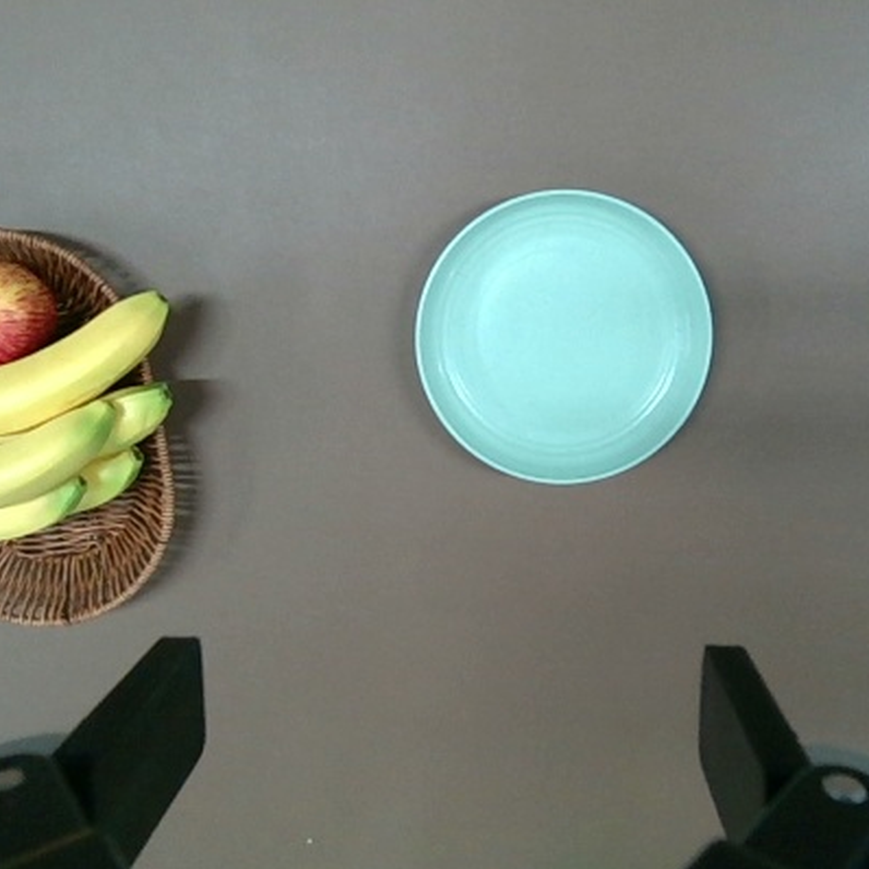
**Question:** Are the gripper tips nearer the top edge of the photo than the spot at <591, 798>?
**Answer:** Yes

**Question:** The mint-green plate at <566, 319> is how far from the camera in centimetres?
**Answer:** Roughly 58.5 cm

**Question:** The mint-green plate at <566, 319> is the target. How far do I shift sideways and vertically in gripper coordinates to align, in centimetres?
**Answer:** Right 5.1 cm, up 6.2 cm

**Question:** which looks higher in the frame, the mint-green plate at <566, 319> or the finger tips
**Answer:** The mint-green plate at <566, 319>

